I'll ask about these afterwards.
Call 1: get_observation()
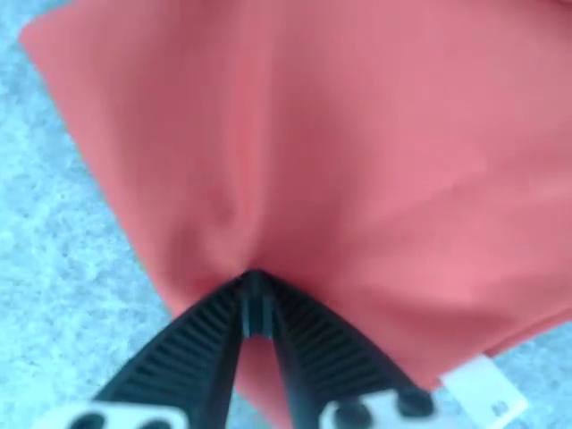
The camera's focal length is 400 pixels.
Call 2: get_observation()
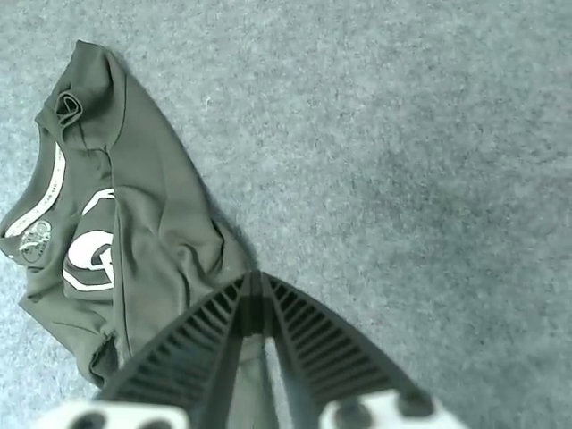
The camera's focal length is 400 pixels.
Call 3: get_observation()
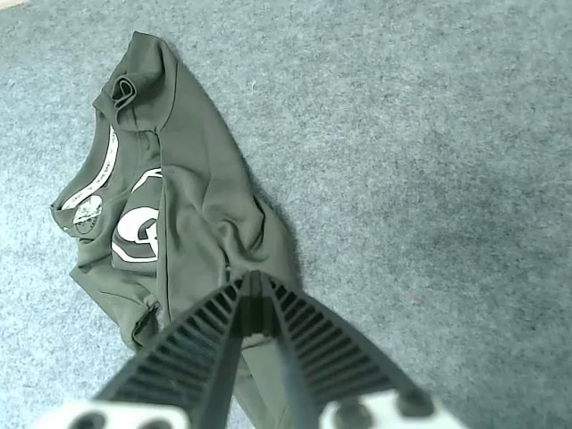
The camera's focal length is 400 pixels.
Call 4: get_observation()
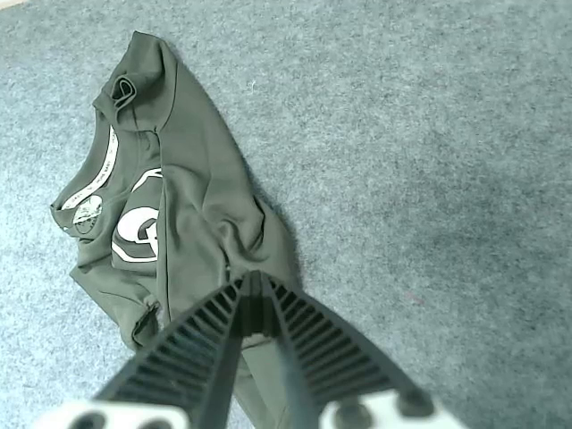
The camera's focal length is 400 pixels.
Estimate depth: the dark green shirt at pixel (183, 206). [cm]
33.5
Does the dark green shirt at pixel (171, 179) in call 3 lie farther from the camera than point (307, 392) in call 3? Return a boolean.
True
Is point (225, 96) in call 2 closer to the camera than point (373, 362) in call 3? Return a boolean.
False
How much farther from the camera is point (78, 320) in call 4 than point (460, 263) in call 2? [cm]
5.5
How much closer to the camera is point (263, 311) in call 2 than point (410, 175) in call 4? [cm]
18.5
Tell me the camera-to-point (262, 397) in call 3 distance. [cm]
27.6
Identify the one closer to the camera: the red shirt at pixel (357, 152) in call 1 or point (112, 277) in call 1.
red shirt at pixel (357, 152) in call 1
